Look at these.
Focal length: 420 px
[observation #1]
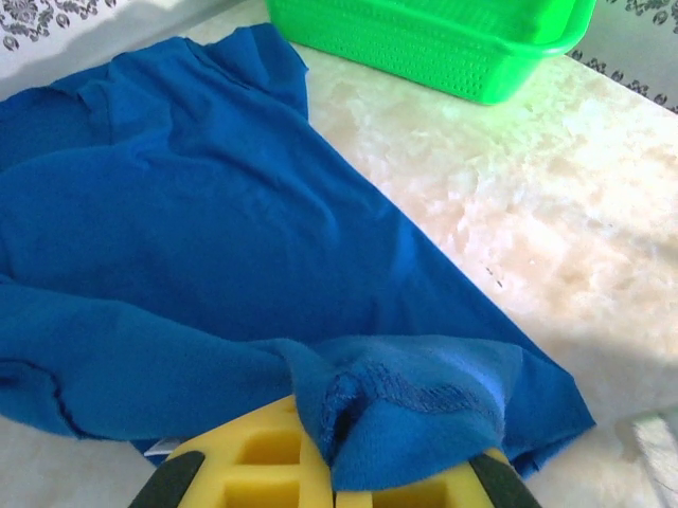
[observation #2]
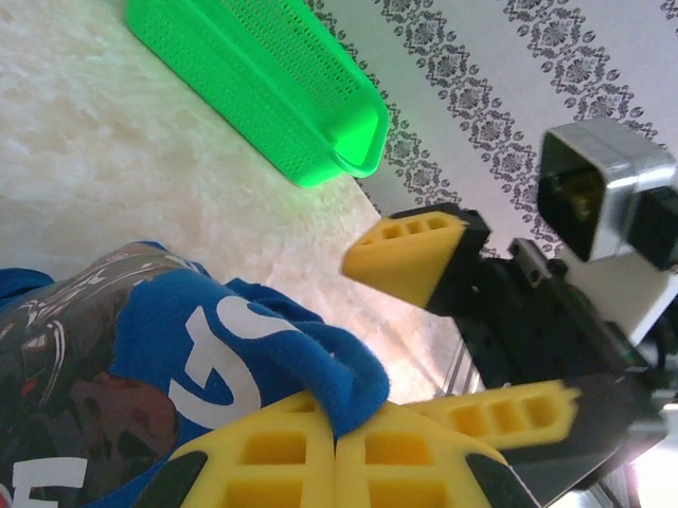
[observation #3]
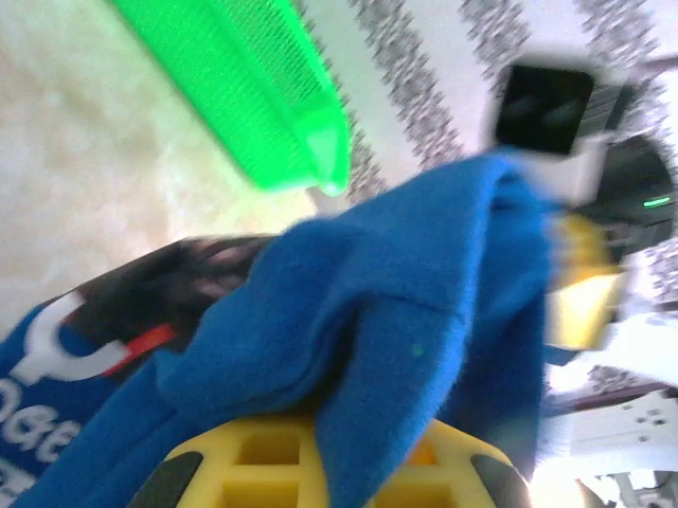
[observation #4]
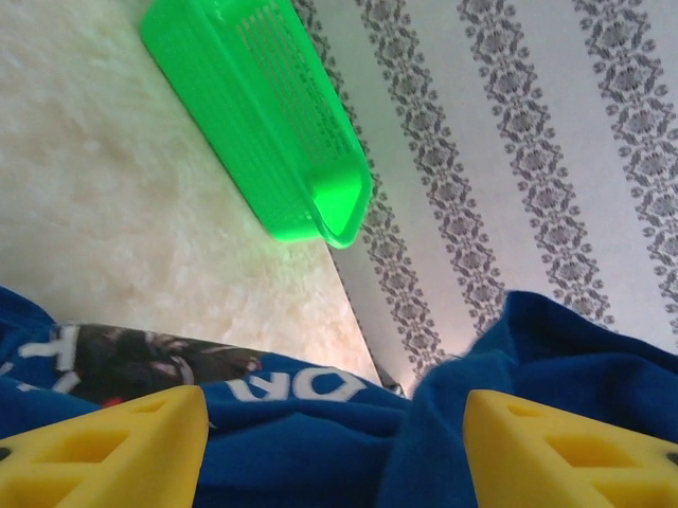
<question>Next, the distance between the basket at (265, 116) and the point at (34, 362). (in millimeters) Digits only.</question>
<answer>299</answer>
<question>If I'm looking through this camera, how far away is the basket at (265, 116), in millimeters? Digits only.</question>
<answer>430</answer>
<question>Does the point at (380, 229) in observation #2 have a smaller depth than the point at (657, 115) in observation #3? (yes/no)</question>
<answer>yes</answer>
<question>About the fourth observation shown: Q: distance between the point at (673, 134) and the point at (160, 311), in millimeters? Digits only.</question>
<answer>659</answer>
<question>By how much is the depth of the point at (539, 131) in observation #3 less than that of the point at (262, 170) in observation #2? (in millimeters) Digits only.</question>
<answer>344</answer>
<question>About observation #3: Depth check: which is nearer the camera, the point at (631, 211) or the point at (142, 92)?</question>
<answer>point at (631, 211)</answer>
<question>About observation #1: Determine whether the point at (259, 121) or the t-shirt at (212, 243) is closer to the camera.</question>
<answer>t-shirt at (212, 243)</answer>
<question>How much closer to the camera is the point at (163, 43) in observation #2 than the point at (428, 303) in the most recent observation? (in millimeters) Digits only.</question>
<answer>263</answer>
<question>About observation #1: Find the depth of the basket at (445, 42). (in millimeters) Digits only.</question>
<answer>398</answer>
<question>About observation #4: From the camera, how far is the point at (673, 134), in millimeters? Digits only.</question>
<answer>541</answer>
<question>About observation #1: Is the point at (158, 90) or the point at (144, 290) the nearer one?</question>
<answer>point at (144, 290)</answer>
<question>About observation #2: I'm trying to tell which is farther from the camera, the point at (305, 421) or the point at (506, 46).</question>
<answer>point at (506, 46)</answer>
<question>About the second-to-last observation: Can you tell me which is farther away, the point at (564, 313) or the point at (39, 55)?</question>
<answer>point at (39, 55)</answer>
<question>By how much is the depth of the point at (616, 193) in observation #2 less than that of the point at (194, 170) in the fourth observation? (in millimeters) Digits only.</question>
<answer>333</answer>
